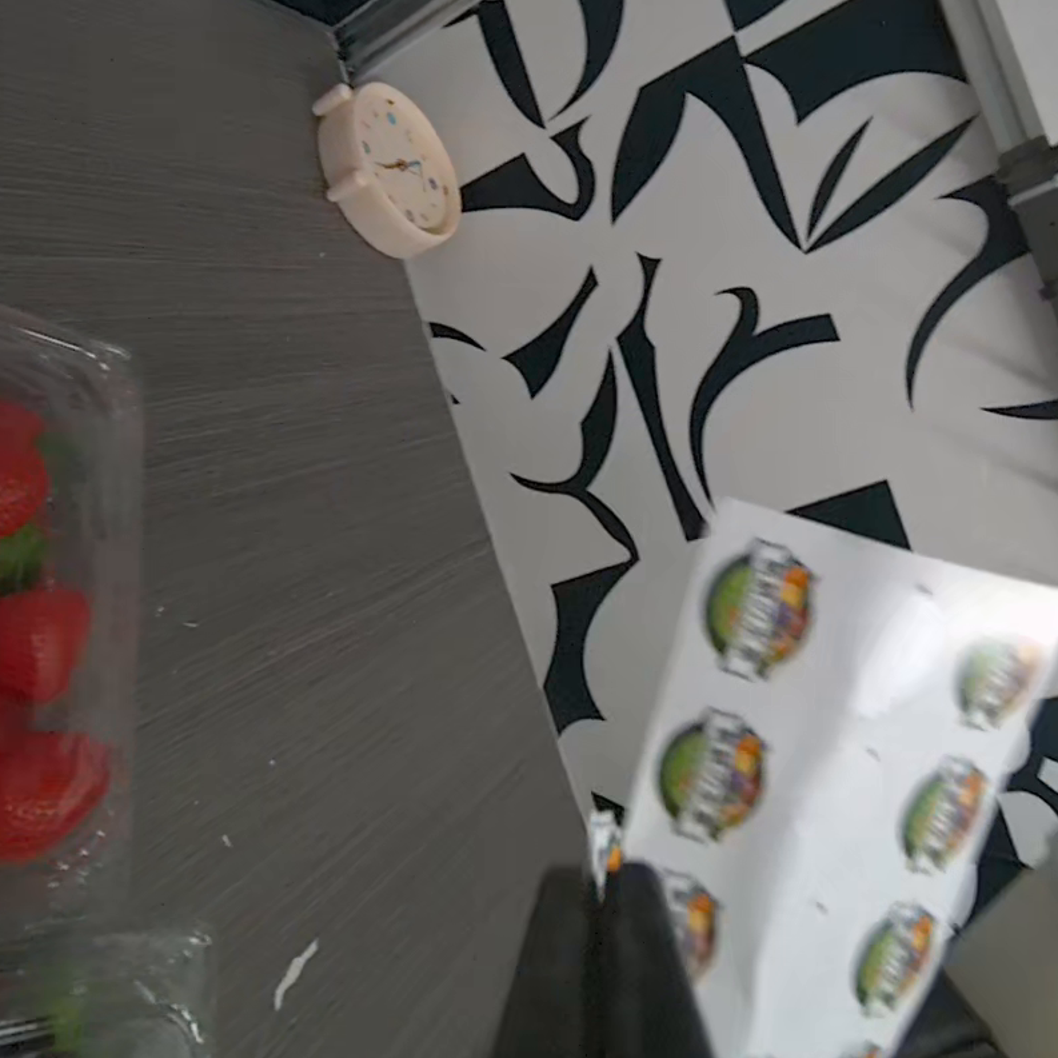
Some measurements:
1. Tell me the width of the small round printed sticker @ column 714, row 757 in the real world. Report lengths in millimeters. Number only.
20
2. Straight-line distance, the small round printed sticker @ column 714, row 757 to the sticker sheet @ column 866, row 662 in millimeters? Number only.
30
